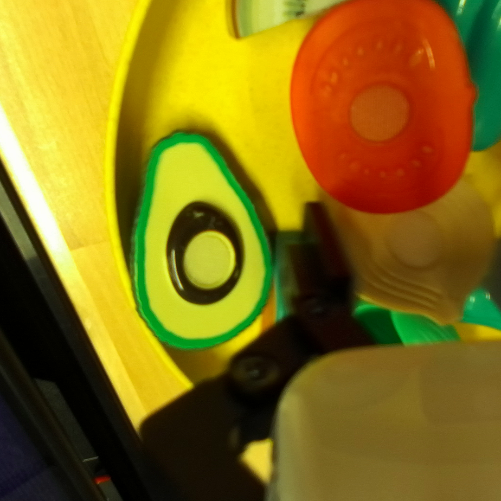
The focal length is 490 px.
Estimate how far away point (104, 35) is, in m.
0.145
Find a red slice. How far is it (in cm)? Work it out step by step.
Location: (382, 87)
Opposite edges: (291, 106), (472, 106)
Size in the image = 472 - 291 = 181 px
Actual size ~ 4.6 cm
Distance = focal length * actual size / size in the image = 490 * 4.6 / 181 = 12.5 cm
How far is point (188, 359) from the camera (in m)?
0.180
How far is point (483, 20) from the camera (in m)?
0.133
